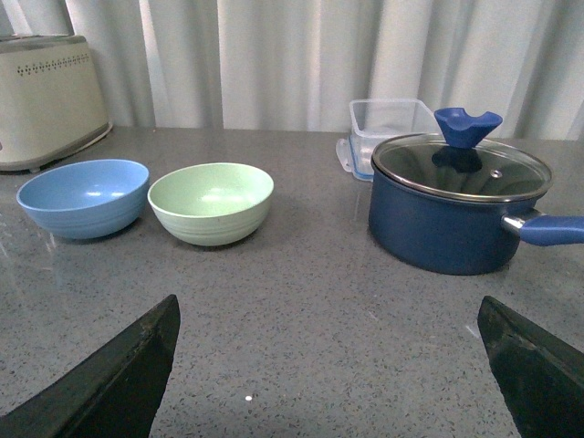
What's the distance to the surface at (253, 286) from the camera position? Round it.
around 34 cm
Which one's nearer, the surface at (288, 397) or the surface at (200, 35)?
the surface at (288, 397)
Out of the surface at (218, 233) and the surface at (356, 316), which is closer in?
the surface at (356, 316)
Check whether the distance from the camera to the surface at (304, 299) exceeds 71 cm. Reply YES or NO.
NO
